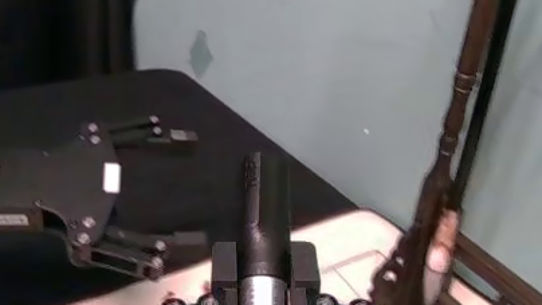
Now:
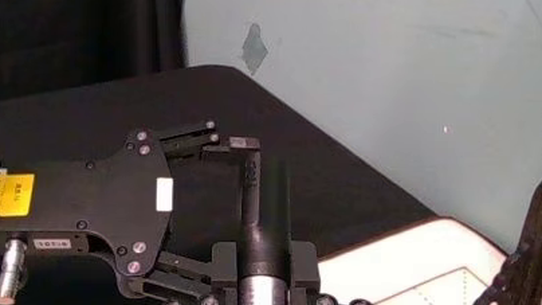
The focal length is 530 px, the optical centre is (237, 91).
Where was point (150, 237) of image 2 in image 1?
[99, 213]
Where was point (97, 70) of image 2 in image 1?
[46, 70]
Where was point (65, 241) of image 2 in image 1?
[22, 217]
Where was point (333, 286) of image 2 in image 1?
hidden
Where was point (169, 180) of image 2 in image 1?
[117, 166]
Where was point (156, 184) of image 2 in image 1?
[104, 169]
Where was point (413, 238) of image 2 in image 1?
[335, 226]
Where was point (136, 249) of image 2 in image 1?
[86, 223]
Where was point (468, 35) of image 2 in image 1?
[385, 48]
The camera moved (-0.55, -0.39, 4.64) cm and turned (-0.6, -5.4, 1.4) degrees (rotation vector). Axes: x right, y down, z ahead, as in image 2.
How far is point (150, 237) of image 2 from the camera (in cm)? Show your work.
Same point in image 1: (99, 213)
Lens distortion: small
Without the rotation = (99, 213) rotated by (0.6, 5.4, -1.4) degrees = (154, 208)
Parallax in y = 208 - 237 = -29 px
Pixels from centre = 208 - 91 = 117 px
Depth = (focal length * move down - pixels from centre * move ahead) / parallax = (530 * (-0.39) - 117 * 4.64) / (-29) = (-206.7 - 542.88) / (-29) = -749.58 / (-29) = 25.8 cm
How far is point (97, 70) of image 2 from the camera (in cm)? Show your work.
Same point in image 1: (46, 70)
Lens distortion: small
Without the rotation = (46, 70) rotated by (0.6, 5.4, -1.4) degrees = (100, 69)
Parallax in x = 100 - 97 = 3 px, too small to triangulate
Depth by eye ~ 91.2 cm
